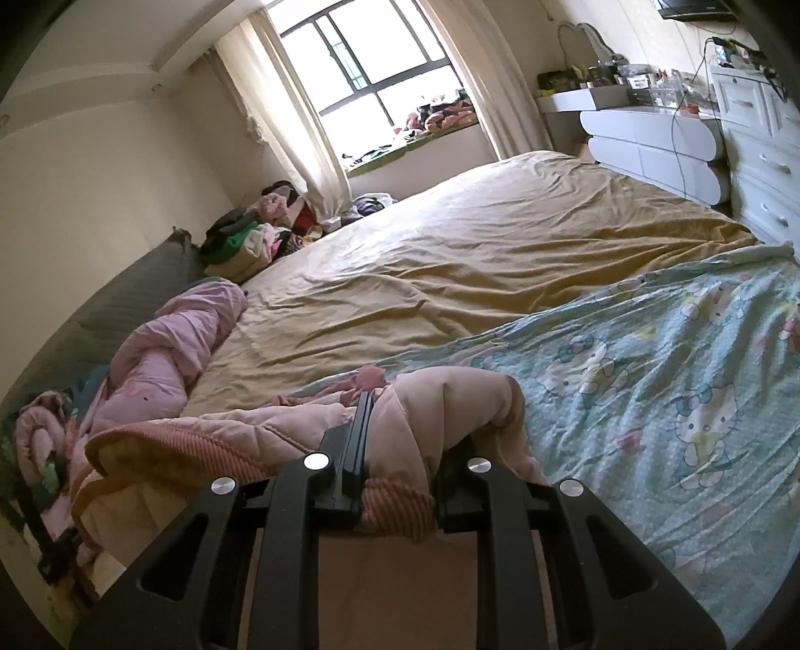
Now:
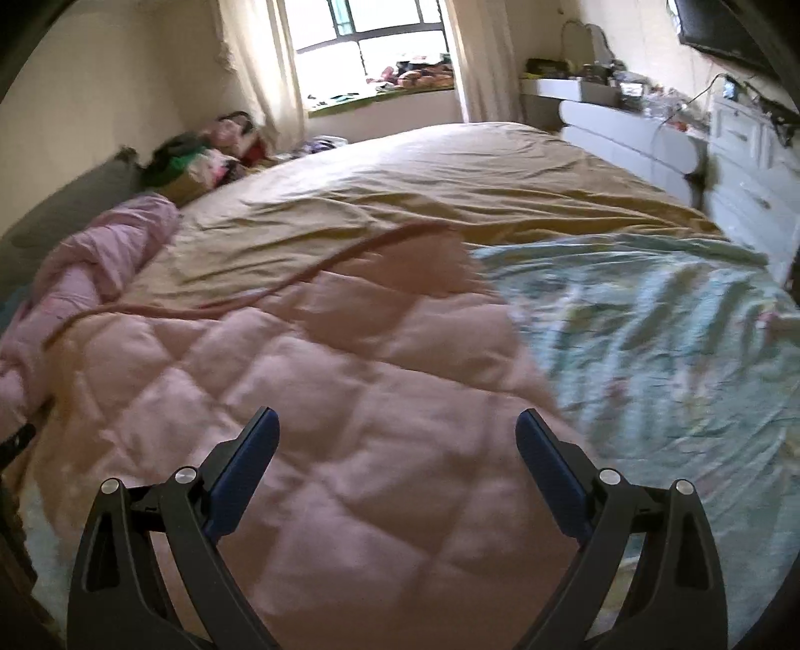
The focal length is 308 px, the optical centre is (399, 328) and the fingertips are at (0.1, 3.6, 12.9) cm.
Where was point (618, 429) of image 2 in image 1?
[629, 475]
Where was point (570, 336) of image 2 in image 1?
[594, 395]
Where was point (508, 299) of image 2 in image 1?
[543, 367]
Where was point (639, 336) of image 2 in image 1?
[656, 384]
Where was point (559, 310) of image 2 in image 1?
[586, 372]
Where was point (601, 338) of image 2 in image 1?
[621, 392]
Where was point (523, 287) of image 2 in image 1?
[556, 352]
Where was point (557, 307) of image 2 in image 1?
[585, 368]
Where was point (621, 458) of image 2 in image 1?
[630, 500]
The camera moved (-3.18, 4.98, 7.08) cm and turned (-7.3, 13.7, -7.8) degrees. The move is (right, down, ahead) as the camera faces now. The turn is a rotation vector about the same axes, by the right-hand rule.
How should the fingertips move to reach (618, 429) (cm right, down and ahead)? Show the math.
In image 1: (629, 475)
Lens distortion: too large to triangulate
Depth by eye ≈ 18.2 cm
Right of the camera ≈ 16.8 cm
Down from the camera ≈ 7.8 cm
Offset = (right, down, depth) − fingertips = (16.8, 7.8, 18.2) − (0.1, 3.6, 12.9) = (16.7, 4.2, 5.3) cm
Is that point where the fingertips would close? no
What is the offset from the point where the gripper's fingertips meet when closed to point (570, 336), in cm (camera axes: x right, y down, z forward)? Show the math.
In image 1: (594, 395)
Lens distortion: too large to triangulate
Depth by eye ≈ 25.7 cm
Right of the camera ≈ 16.1 cm
Down from the camera ≈ 0.7 cm
Offset = (right, down, depth) − fingertips = (16.1, 0.7, 25.7) − (0.1, 3.6, 12.9) = (16.0, -2.9, 12.8) cm
Is that point where the fingertips would close? no
